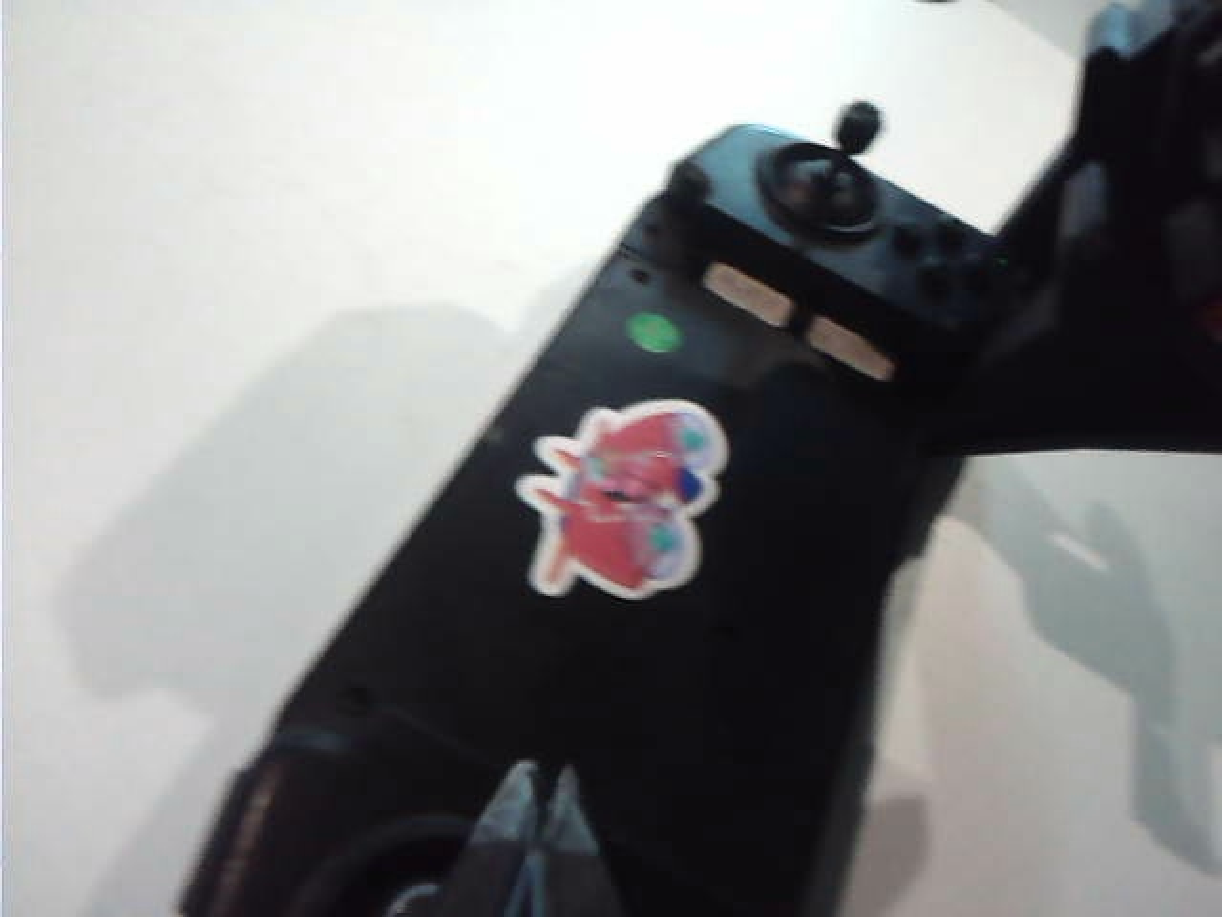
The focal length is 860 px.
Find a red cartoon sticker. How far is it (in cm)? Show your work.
Position in the image: (638, 467)
Endpoints: (526, 500), (713, 500)
Size in pixels = 713 − 526 = 187 px
Real size ≈ 3.4 cm
Depth = focal length × real size / size in pixels = 860 × 3.4 / 187 = 15.6 cm
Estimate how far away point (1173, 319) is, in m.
0.144
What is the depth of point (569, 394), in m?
0.163
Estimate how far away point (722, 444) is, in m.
0.166
